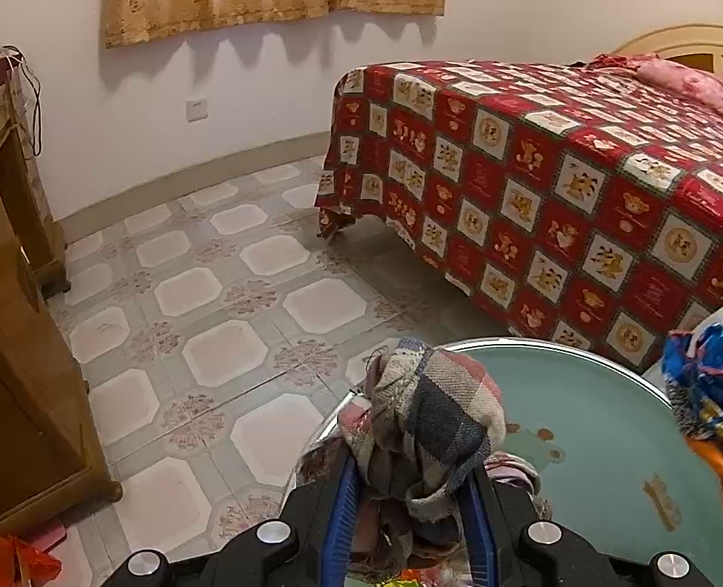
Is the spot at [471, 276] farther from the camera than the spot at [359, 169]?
No.
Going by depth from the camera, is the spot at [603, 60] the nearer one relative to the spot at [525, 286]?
No.
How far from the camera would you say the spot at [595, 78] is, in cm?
126.1 centimeters.
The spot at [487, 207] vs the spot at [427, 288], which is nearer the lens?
The spot at [487, 207].
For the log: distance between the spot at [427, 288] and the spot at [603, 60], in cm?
159.6 centimeters.
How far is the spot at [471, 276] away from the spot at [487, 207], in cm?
17.1 centimeters.
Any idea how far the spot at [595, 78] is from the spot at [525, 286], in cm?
104.9 centimeters.
